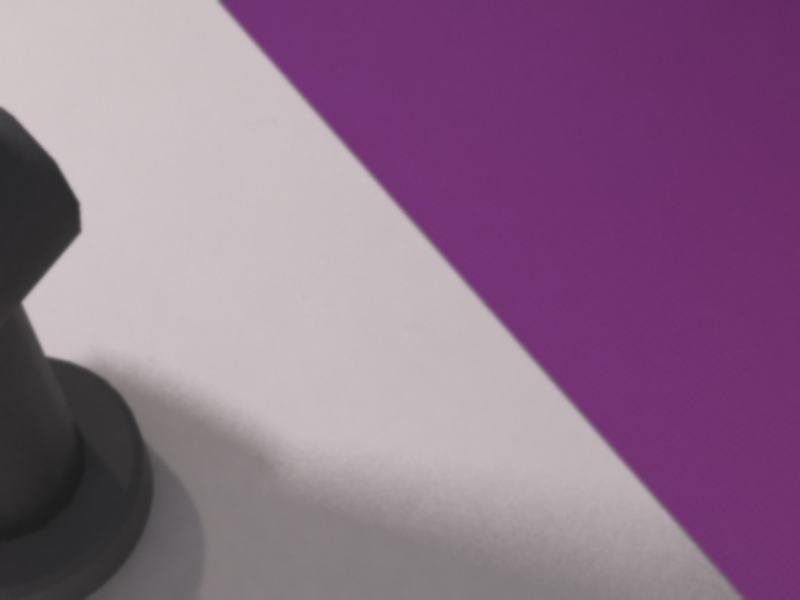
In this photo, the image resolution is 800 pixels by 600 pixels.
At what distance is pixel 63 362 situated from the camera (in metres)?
0.610

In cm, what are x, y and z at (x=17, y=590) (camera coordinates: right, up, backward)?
(-15.9, -12.1, -55.2)

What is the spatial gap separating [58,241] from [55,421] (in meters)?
0.107

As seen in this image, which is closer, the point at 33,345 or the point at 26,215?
the point at 26,215

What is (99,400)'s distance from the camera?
1.963 ft

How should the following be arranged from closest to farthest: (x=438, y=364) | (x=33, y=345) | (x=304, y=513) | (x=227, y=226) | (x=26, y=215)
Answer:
(x=26, y=215) → (x=33, y=345) → (x=304, y=513) → (x=438, y=364) → (x=227, y=226)

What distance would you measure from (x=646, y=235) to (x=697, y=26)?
415 mm

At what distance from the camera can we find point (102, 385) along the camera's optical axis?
1.977 feet

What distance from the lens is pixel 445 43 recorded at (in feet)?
6.717

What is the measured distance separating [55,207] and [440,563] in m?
0.250

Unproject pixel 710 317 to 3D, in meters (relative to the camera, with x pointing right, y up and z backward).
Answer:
(0.415, -0.023, -1.779)

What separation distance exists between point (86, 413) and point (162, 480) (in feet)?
0.161

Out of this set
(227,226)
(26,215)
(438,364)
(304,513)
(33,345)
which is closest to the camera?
(26,215)

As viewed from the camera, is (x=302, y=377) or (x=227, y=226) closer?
(x=302, y=377)

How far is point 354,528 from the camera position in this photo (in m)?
0.602

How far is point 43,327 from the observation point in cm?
66.0

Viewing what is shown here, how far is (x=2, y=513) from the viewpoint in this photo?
21.31 inches

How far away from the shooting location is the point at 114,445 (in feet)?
1.923

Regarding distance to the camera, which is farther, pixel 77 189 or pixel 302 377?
pixel 77 189

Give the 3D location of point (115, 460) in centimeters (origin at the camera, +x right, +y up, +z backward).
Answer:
(-12.5, -7.0, -58.2)

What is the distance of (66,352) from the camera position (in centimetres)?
65.2

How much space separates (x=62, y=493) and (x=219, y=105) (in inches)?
10.35

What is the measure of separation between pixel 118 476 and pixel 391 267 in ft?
0.595
